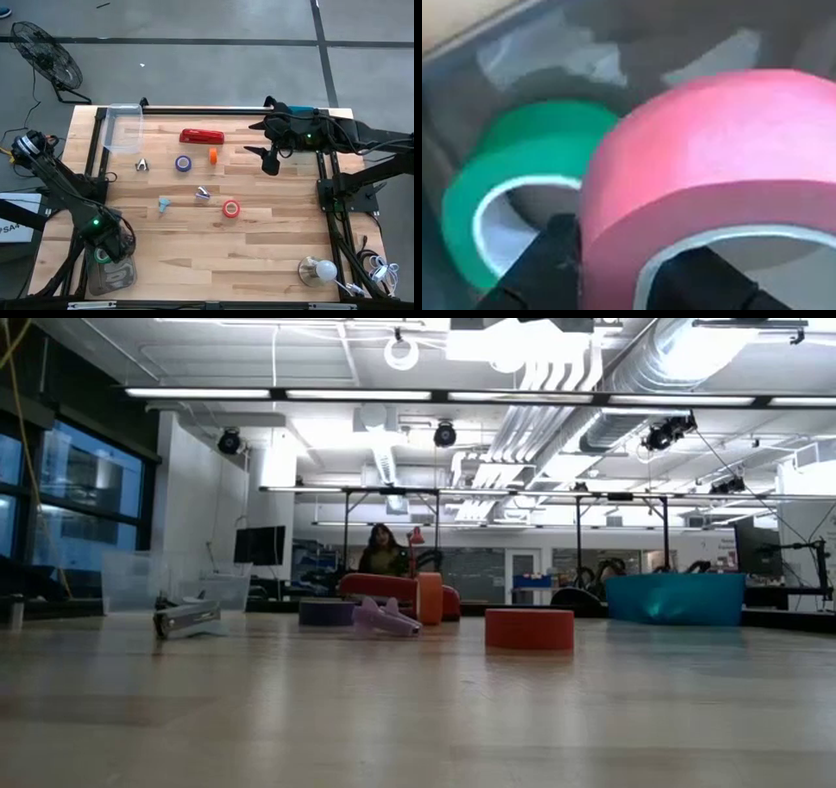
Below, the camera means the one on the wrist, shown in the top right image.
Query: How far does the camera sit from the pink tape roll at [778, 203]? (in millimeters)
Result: 83 mm
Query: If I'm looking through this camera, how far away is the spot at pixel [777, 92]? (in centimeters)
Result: 9.5 cm
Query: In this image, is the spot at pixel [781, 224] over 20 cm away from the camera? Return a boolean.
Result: false
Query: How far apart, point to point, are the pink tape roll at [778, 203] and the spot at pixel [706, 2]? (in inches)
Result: 3.3 in
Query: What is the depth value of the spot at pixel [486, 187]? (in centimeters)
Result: 14.9 cm
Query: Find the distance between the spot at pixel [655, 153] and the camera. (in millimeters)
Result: 90 mm
